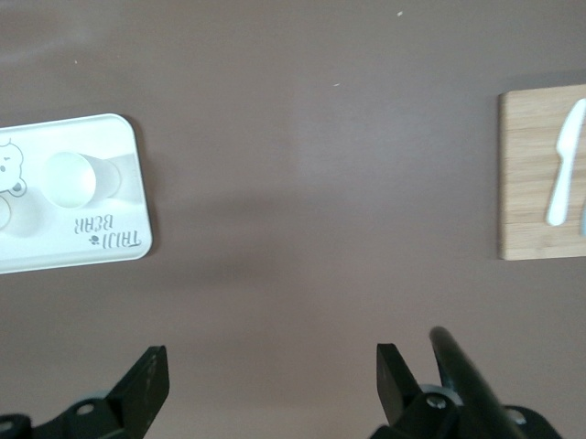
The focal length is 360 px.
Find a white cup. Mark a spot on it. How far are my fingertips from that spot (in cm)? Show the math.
Where the fingertips would meet: at (271, 349), depth ≈ 16.4 cm
White cup: at (76, 178), depth ≈ 48.1 cm
Ahead = object depth - fingertip depth = 48.1 - 16.4 = 31.7 cm
Right of the fingertips ≈ -28.8 cm
Down from the fingertips ≈ -11.8 cm
Distance = √(ahead² + right² + down²) = √(31.7² + (-28.8)² + (-11.8)²) = 44.4 cm
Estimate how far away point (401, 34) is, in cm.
48.9
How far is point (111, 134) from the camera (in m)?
0.526
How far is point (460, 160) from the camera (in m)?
0.508
